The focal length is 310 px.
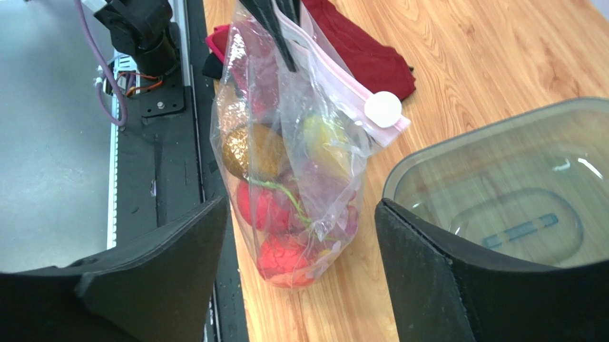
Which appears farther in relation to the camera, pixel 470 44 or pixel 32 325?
pixel 470 44

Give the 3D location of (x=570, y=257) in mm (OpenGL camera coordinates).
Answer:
(342, -111, -385)

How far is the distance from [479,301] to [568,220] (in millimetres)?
469

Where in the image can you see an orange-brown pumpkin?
[247, 149]

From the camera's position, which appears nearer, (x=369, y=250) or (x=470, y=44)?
(x=369, y=250)

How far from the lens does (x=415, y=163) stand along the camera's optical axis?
36.1 centimetres

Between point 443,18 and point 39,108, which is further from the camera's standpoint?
point 443,18

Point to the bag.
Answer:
(285,164)

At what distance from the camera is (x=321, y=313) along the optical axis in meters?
0.37

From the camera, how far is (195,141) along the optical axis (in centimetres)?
47.2

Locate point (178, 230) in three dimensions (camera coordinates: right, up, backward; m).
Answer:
(-0.041, -0.020, -0.102)

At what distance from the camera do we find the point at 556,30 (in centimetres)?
53.9

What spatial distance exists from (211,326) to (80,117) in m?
0.39

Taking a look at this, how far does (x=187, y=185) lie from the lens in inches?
17.35

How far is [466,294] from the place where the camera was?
6.6 cm

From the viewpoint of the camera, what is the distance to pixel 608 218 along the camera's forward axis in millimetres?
403

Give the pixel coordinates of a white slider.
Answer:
(383,109)

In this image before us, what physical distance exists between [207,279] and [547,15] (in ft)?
2.39

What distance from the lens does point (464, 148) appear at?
0.38 m

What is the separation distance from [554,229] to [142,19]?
2.006ft
